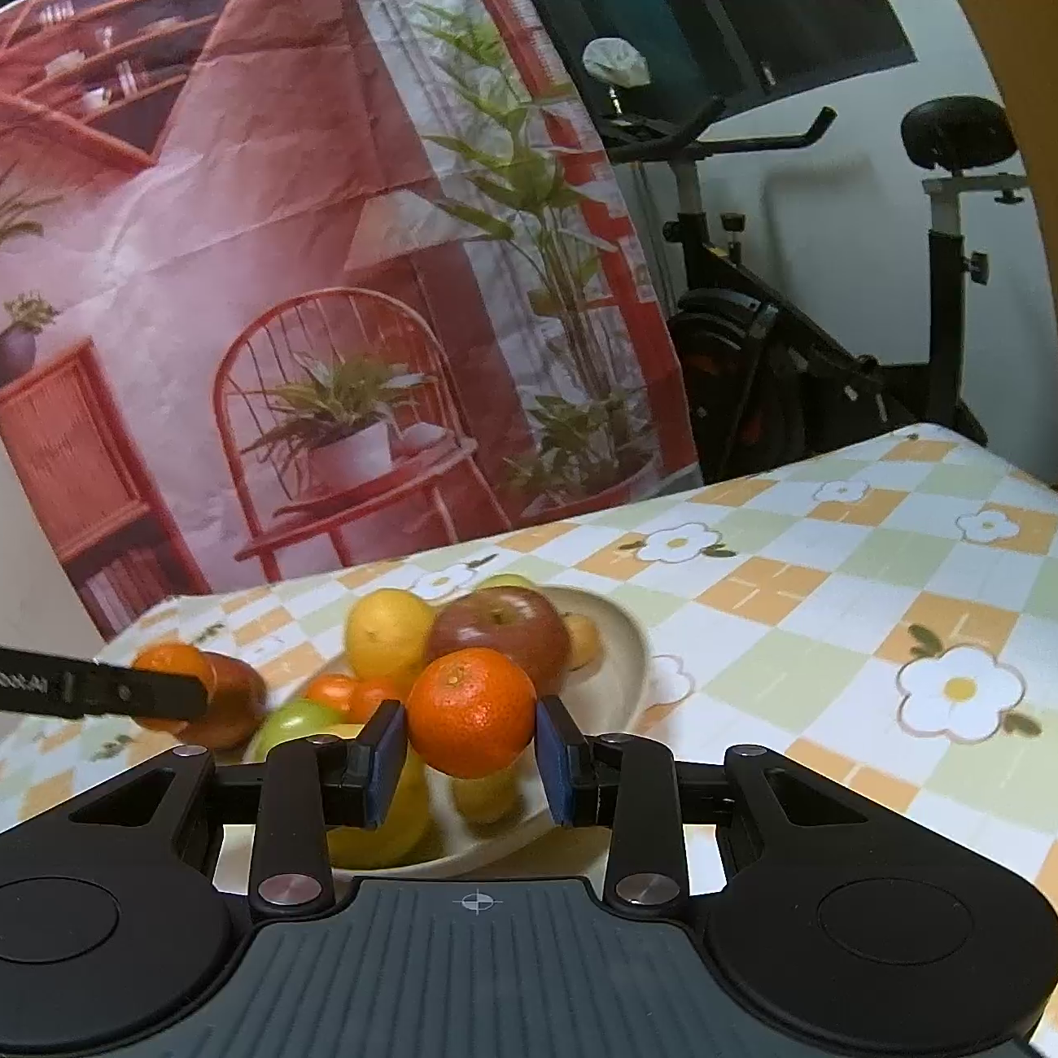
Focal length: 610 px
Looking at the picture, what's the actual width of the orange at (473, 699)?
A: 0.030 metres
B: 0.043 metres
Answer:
A
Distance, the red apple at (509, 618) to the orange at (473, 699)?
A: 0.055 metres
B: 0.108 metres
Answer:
B
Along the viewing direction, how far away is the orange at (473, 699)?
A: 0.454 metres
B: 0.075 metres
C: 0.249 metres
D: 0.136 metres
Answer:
D
